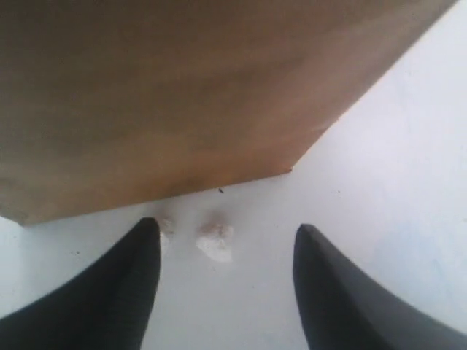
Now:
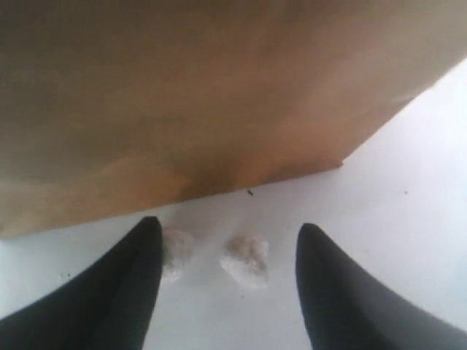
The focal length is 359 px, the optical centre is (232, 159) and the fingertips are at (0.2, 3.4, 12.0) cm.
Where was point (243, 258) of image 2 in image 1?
[214, 239]
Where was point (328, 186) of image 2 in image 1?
[281, 186]
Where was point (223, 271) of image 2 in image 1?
[198, 249]
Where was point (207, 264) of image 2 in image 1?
[186, 244]
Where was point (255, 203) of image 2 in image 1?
[224, 198]
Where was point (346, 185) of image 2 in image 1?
[294, 185]
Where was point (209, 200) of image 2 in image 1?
[188, 196]
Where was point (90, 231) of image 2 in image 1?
[96, 220]
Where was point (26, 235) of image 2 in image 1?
[45, 223]
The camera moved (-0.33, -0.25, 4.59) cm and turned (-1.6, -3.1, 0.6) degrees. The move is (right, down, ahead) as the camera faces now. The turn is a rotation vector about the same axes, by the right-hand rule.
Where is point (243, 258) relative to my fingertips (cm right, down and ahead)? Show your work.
Match in image 1: (214, 239)
Lens distortion: small
Corrected for the turn = (214, 239) rotated by (1.6, 3.1, -0.6) degrees = (234, 229)
Parallax in y = 229 − 258 = -29 px
Pixels from centre = 229 − 159 = 70 px
Depth = (focal length × move down − pixels from centre × move ahead) ÷ parallax = (359 × (-0.25) − 70 × 4.59) ÷ (-29) = (-89.75 − 321.3) ÷ (-29) = -411.05 ÷ (-29) = 14.2 cm
Right of the camera = (x − centre x) × depth ÷ focal length = (243 − 232) × 14.2 ÷ 359 = 0.4 cm
Down from the camera = (y − centre y) × depth ÷ focal length = (258 − 159) × 14.2 ÷ 359 = 3.9 cm
Offset = (right, down, depth) − fingertips = (0.4, 3.9, 14.2) − (0.2, 3.4, 12.0) = (0.2, 0.5, 2.2) cm
Between the fingers? no
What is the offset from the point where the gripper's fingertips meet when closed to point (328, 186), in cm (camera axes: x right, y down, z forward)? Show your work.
Match in image 1: (281, 186)
Lens distortion: small
Corrected for the turn = (281, 186) rotated by (1.6, 3.1, -0.6) degrees = (301, 176)
Parallax in x = 301 − 328 = -27 px
Pixels from centre = 301 − 232 = 69 px
Depth = (focal length × move right − pixels from centre × move ahead) ÷ parallax = (359 × (-0.33) − 69 × 4.59) ÷ (-27) = (-118.47 − 316.71) ÷ (-27) = -435.18 ÷ (-27) = 16.1 cm
Right of the camera = (x − centre x) × depth ÷ focal length = (328 − 232) × 16.1 ÷ 359 = 4.3 cm
Down from the camera = (y − centre y) × depth ÷ focal length = (186 − 159) × 16.1 ÷ 359 = 1.2 cm
Offset = (right, down, depth) − fingertips = (4.3, 1.2, 16.1) − (0.2, 3.4, 12.0) = (4.1, -2.2, 4.1) cm
Between the fingers? no
